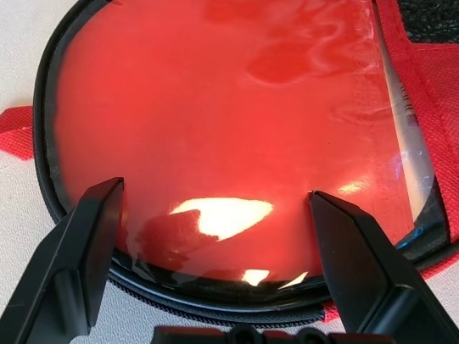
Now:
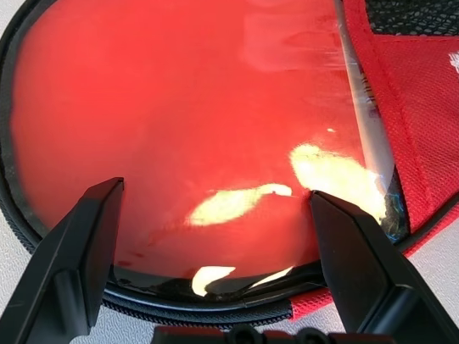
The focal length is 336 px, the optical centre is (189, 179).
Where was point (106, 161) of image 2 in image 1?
[145, 157]
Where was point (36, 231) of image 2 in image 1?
hidden
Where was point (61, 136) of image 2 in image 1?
[102, 134]
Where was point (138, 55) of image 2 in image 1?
[175, 55]
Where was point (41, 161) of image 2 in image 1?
[84, 157]
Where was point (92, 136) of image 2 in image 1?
[131, 134]
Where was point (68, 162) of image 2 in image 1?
[109, 158]
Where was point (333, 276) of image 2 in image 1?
on the gripper
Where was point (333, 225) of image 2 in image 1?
on the gripper
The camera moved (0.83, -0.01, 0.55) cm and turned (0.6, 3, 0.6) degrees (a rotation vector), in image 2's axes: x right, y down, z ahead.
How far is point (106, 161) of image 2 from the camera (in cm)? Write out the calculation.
In image 1: (145, 157)
Lens distortion: small
Without the rotation = (145, 157) rotated by (-0.6, -3, -0.6) degrees = (127, 161)
Shift in x = 127 − 106 = 21 px
Pixels from centre = 127 − 189 = -62 px
Depth = (focal length × move right − pixels from centre × move ahead) / shift = (336 × 0.83 − (-62) × 0.55) / 21 = (278.88 − (-34.1)) / 21 = 312.98 / 21 = 14.9 cm
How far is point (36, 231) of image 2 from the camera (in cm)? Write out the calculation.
In image 1: hidden, so can't triangulate
Depth by eye ≈ 13.7 cm
